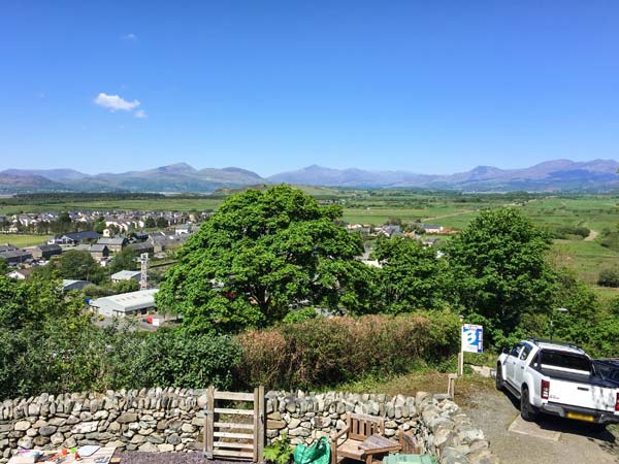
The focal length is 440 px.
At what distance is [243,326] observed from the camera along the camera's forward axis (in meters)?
15.2

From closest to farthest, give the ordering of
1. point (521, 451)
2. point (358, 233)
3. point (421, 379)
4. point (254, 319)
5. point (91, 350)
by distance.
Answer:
point (521, 451) → point (91, 350) → point (421, 379) → point (254, 319) → point (358, 233)

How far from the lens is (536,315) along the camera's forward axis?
22.3m

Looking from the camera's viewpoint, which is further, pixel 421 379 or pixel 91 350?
pixel 421 379

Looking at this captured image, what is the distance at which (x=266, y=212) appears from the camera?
57.6 ft

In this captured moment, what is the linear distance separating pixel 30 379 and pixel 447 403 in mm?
8812

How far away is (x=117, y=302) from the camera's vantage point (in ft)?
199

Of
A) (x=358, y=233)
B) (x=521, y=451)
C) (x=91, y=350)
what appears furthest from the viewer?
(x=358, y=233)

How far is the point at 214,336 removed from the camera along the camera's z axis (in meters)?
10.9

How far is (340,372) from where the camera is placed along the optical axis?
11609 millimetres

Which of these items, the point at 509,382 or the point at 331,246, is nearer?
the point at 509,382

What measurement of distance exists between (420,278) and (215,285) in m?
10.3

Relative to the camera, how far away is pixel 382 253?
22469 millimetres

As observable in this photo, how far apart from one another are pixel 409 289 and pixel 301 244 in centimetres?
748

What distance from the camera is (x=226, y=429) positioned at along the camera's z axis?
9250 millimetres

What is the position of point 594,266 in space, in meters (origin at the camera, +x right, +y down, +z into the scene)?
(47.31, 5.73, 72.94)

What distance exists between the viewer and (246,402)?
988 centimetres

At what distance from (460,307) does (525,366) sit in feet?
33.8

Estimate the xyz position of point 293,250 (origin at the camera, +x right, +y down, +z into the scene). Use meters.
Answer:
(-0.58, 0.66, 16.03)

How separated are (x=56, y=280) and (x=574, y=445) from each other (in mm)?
21066

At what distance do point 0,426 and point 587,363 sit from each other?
12.0m

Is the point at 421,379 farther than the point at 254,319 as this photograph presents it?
No

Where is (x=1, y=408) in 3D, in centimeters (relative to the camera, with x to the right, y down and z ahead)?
(-609, 350, 870)
